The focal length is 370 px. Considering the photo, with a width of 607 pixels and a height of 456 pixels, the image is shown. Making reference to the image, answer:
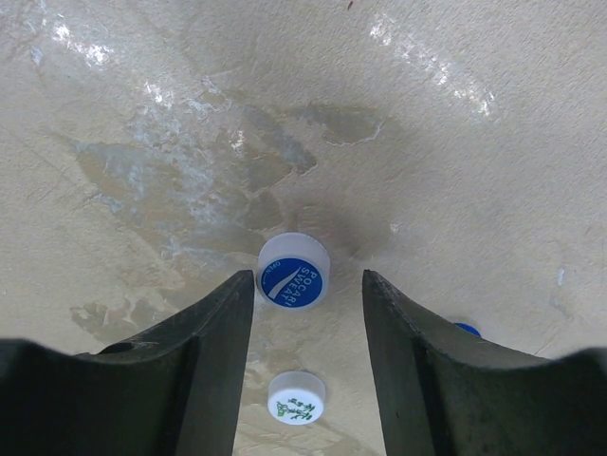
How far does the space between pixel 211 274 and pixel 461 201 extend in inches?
4.32

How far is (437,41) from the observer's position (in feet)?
0.394

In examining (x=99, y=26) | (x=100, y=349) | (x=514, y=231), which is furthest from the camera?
(x=100, y=349)

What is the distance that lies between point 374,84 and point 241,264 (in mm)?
91

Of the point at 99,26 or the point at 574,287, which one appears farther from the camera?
the point at 574,287

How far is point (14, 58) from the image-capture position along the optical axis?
4.96 inches

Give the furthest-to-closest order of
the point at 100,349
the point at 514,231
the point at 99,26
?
the point at 100,349 > the point at 514,231 > the point at 99,26

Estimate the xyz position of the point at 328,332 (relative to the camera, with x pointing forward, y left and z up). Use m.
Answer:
(0.181, -0.009, -0.048)

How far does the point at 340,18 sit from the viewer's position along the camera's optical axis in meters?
0.118

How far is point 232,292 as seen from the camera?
0.116 metres

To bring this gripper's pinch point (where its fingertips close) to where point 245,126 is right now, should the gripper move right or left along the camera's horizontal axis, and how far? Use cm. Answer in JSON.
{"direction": "left", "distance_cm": 2.2}

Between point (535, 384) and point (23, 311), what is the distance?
21.8cm

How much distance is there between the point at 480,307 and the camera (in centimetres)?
17.1

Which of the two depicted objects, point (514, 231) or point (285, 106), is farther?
point (514, 231)

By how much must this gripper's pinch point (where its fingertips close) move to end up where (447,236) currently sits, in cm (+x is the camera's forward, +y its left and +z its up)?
(0.5, -5.8, 1.7)

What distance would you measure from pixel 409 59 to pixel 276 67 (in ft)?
0.146

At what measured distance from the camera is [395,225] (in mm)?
152

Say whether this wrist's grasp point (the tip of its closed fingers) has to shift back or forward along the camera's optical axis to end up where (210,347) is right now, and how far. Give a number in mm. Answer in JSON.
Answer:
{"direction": "back", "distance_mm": 65}

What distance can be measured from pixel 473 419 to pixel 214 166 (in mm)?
119

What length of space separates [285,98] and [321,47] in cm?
2.1

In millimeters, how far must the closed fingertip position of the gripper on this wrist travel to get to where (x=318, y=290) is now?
9

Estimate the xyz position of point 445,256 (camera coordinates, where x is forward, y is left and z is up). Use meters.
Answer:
(0.158, -0.057, -0.009)

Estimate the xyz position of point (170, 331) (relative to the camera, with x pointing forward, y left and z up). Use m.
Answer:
(0.086, 0.033, -0.023)

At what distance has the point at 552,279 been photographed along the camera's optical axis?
0.534 feet

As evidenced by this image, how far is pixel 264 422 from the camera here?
21.6cm

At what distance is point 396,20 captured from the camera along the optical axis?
11.8cm

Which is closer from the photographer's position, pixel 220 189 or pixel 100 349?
pixel 220 189
